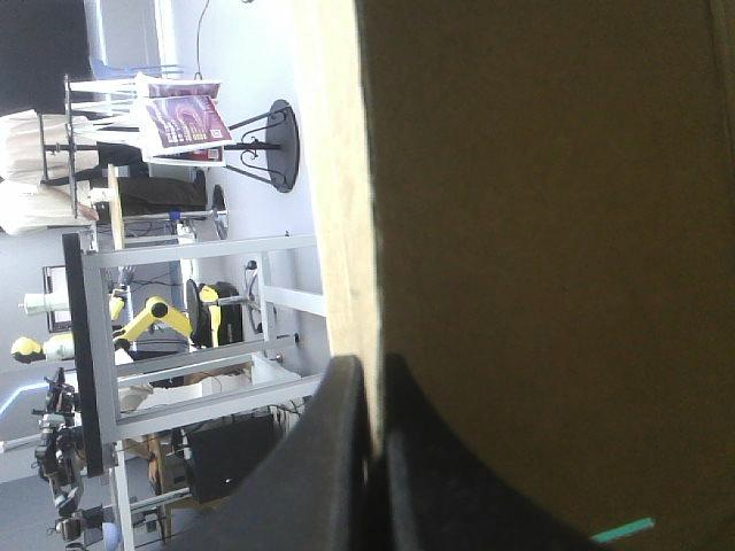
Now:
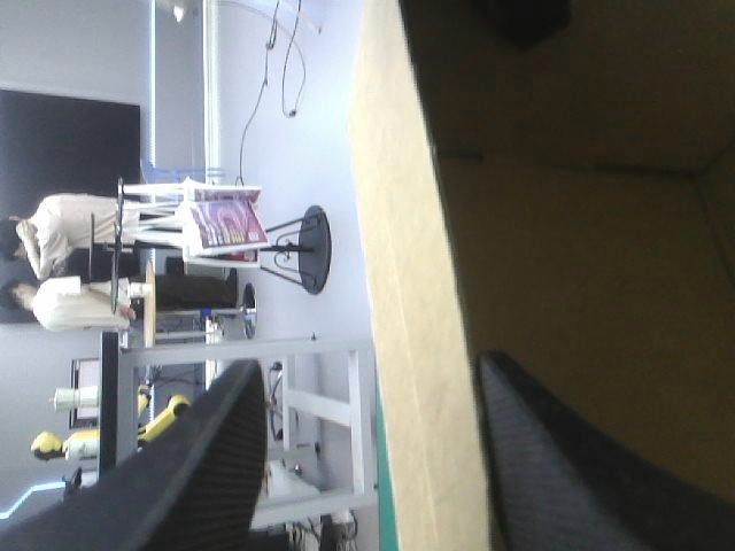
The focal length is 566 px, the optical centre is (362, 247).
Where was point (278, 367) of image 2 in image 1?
[253, 266]
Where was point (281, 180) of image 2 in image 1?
[242, 72]
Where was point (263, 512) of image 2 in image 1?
[247, 397]
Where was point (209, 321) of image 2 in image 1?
[180, 225]
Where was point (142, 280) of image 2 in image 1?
[105, 185]
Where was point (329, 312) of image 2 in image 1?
[300, 210]
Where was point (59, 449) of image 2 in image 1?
[39, 352]
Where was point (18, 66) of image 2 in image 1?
out of view
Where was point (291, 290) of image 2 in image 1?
[260, 189]
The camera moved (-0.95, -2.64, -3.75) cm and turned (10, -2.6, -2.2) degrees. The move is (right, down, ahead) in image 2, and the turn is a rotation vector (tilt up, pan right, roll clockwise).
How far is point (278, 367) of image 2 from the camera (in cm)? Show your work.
Same point in image 1: (253, 266)
Lens distortion: small
With the camera's turn undone = (253, 266) rotated by (-10, 2.6, 2.2) degrees = (275, 362)
Parallax in y = 362 − 367 = -5 px, too small to triangulate
Depth by eye ≈ 279.7 cm
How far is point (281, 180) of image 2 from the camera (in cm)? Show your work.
Same point in image 1: (242, 72)
Lens distortion: small
With the camera's turn undone = (242, 72) rotated by (-10, 2.6, 2.2) degrees = (277, 173)
Parallax in y = 173 − 180 = -7 px, too small to triangulate
Depth by eye ≈ 270.6 cm
